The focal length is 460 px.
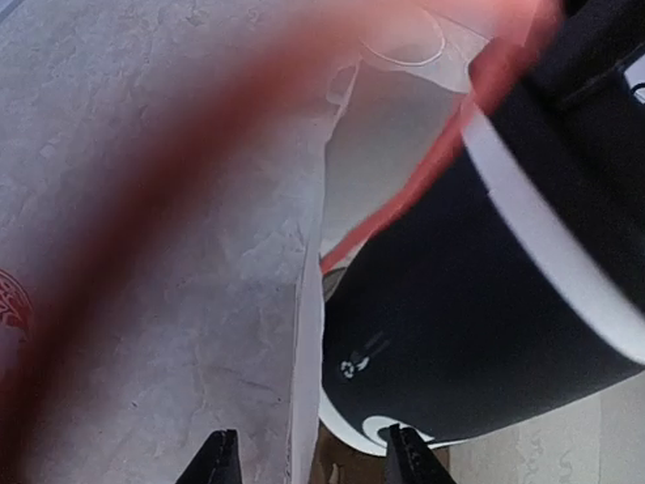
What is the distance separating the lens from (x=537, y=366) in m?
0.084

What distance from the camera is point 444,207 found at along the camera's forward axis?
0.284 ft

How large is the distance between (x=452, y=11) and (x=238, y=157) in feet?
1.285

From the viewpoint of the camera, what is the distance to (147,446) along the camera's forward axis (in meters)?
0.317

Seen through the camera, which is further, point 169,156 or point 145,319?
point 169,156

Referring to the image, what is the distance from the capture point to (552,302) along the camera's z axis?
7.2 cm

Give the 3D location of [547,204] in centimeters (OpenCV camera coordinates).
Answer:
(3.5, -0.5, 6.5)

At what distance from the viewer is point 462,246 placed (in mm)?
83

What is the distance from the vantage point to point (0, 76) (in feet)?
1.324

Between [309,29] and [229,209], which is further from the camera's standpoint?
[309,29]

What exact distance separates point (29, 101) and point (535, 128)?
49.2 centimetres

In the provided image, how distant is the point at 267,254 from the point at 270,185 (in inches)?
2.58

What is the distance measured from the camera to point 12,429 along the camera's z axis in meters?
0.297

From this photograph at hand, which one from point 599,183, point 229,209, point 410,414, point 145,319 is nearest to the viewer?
point 599,183

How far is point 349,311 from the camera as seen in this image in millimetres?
118

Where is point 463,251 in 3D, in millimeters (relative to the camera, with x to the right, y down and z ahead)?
(26, 2, 83)

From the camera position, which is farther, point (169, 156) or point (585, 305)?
point (169, 156)

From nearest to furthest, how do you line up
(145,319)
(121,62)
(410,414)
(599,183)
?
1. (599,183)
2. (410,414)
3. (145,319)
4. (121,62)

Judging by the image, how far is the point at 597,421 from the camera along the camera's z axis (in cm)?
37.6

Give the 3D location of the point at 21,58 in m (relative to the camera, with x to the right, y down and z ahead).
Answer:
(-0.340, -0.205, 0.416)

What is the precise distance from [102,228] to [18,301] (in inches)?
3.92

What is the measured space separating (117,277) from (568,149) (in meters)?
0.364

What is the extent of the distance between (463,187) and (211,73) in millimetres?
422
